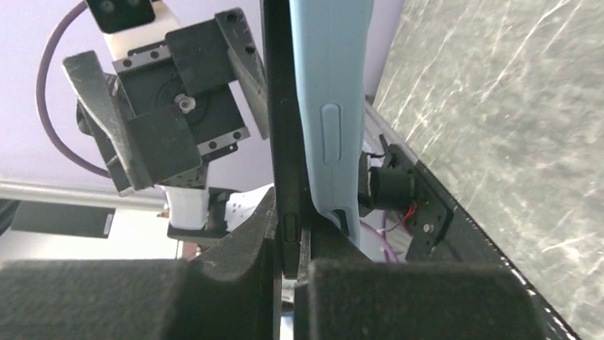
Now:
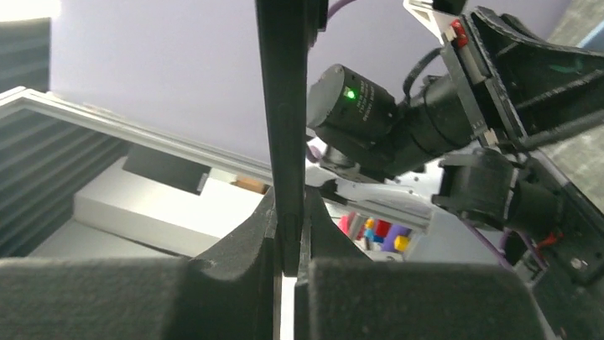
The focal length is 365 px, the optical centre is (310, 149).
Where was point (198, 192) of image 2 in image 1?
[105, 235]
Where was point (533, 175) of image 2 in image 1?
[395, 160]
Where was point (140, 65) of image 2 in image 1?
[8, 117]
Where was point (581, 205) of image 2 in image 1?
[427, 178]
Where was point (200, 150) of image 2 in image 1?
[98, 193]
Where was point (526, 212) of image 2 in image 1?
[387, 192]
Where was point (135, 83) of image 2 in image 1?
[6, 137]
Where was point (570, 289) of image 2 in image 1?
[427, 250]
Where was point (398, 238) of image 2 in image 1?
hidden
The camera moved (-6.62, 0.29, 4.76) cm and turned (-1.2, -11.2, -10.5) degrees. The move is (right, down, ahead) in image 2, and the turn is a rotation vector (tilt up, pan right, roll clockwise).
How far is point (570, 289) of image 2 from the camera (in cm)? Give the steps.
In image 1: (427, 250)
Lens distortion: small
Corrected for the turn = (427, 250) rotated by (1.2, 11.2, 10.5) degrees = (488, 278)
Parallax in x = 488 - 570 = -82 px
Pixels from centre = 488 - 310 = 178 px
Depth = (focal length * move right - pixels from centre * move ahead) / parallax = (365 * (-6.62) - 178 * 4.76) / (-82) = (-2416.3 - 847.28) / (-82) = -3263.58 / (-82) = 39.8 cm
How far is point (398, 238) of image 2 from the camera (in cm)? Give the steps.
In image 1: hidden, so can't triangulate
Depth ~ 88.7 cm
